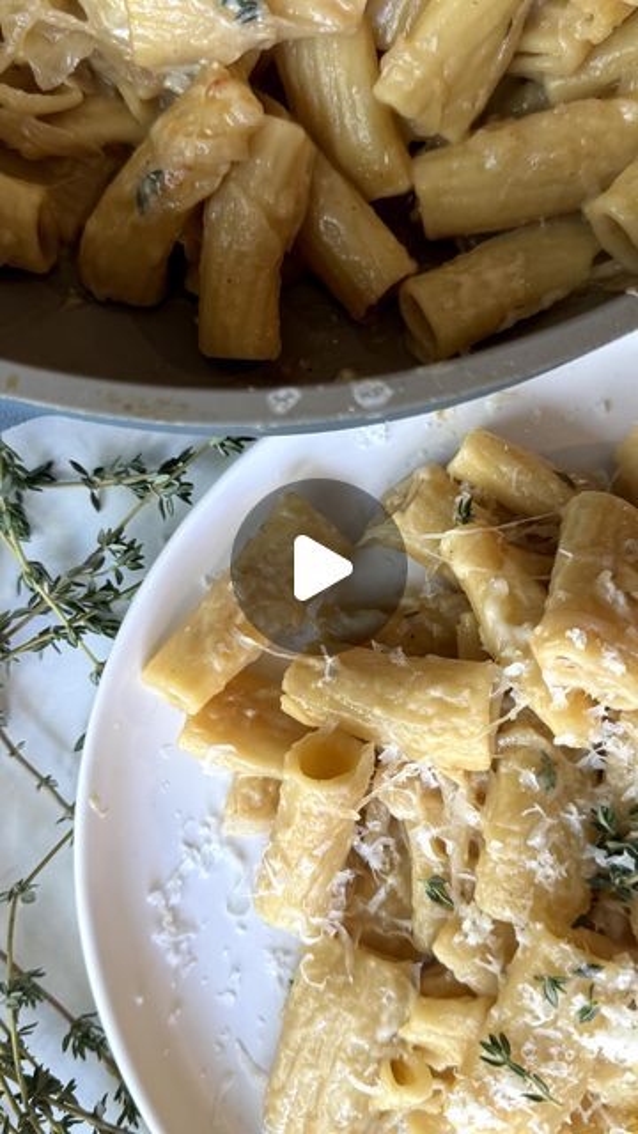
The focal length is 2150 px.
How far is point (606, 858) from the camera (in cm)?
44.4
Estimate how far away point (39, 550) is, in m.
0.510
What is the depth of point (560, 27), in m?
0.390
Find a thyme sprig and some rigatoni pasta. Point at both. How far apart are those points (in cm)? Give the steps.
Thyme sprig: pixel (521, 1072), depth ≈ 43.3 cm
Rigatoni pasta: pixel (252, 243), depth ≈ 39.3 cm
Difference in the image plane ≈ 16.9 cm
Depth difference = 43.3 - 39.3 = 4.0 cm
Straight-line distance = √(difference in the image plane² + depth difference²) = √(16.9² + 4.0²) = 17.4 cm
